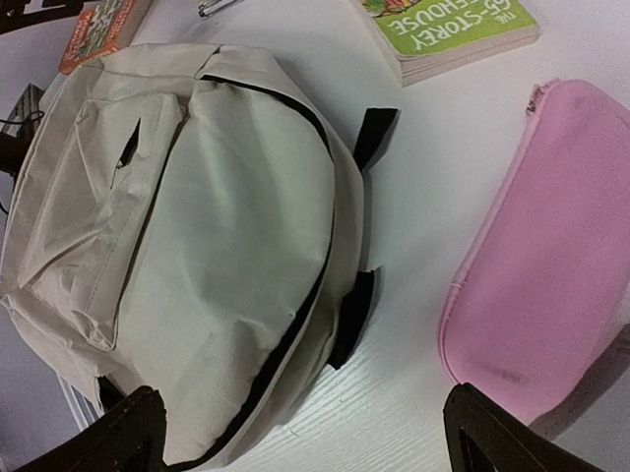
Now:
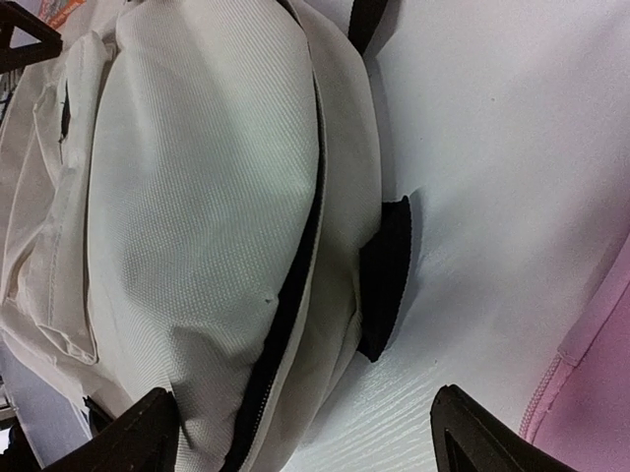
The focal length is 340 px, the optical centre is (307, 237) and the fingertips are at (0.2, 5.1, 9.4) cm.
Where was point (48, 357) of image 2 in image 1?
[63, 340]
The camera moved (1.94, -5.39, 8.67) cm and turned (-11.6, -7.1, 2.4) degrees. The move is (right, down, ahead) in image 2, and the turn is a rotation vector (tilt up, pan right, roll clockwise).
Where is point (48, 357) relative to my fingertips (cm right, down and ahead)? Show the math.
In image 1: (63, 340)
Lens distortion: too large to triangulate
Depth ≈ 20.7 cm
Right of the camera ≈ -21.0 cm
Down from the camera ≈ 9.7 cm
From the fingertips = (right, down, depth) − fingertips = (-21.0, 9.7, 20.7) − (0.2, 5.1, 9.4) = (-21.2, 4.6, 11.3) cm
If I closed now, would that point be between the fingertips? no
